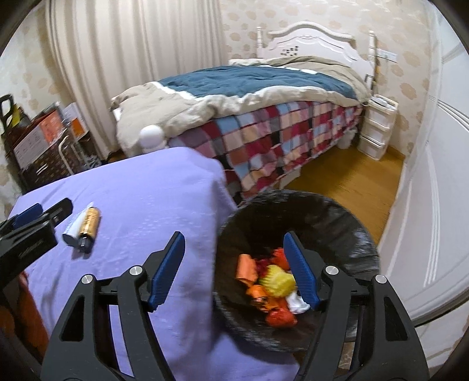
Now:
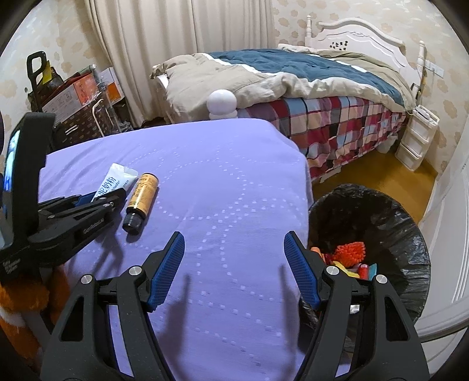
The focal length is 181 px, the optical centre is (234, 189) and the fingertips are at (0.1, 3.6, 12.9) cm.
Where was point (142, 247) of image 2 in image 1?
[91, 262]
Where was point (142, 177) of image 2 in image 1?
[88, 210]
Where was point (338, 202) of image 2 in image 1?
[260, 209]
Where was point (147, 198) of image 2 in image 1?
[93, 225]
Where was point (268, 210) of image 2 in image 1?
[163, 227]
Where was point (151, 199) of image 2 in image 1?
[96, 226]
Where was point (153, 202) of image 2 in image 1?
[98, 228]
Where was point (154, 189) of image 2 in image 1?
[98, 218]
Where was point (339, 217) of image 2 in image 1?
[268, 222]
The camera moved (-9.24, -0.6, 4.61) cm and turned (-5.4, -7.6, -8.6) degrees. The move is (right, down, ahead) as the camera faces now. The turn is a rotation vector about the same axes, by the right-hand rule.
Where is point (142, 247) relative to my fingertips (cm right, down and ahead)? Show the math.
Same point in image 1: (91, 262)
Lens distortion: too large to triangulate
Depth: about 15.1 cm
Right of the camera: about -8.9 cm
Down from the camera: about 5.6 cm
From the fingertips = (right, down, depth) - fingertips = (-8.9, 5.6, 15.1) - (0.1, 3.6, 12.9) = (-9.0, 2.0, 2.2) cm
Would closing now pinch that exact spot? no
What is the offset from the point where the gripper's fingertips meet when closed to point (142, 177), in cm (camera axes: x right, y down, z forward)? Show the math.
Same point in image 1: (88, 210)
Lens distortion: too large to triangulate
Depth: about 19.2 cm
Right of the camera: about -10.9 cm
Down from the camera: about -1.4 cm
From the fingertips = (right, down, depth) - fingertips = (-10.9, -1.4, 19.2) - (0.1, 3.6, 12.9) = (-11.0, -5.0, 6.3) cm
Would closing now pinch that exact spot? no
